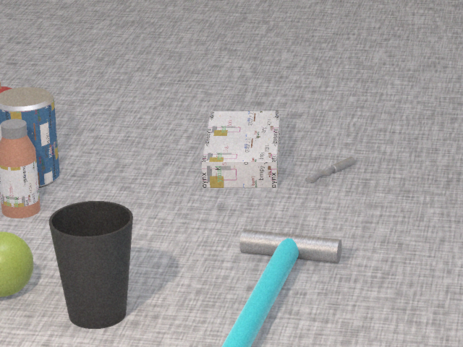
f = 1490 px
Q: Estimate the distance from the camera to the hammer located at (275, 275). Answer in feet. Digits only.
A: 5.2
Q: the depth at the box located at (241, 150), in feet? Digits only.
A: 6.1
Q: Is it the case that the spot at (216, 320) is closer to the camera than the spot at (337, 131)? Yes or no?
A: Yes
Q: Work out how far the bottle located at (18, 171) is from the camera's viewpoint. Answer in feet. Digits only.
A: 5.7
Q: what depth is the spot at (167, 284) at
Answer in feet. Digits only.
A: 5.3
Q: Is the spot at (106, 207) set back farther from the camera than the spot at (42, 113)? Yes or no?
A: No
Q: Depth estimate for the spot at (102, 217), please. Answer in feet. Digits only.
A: 5.1
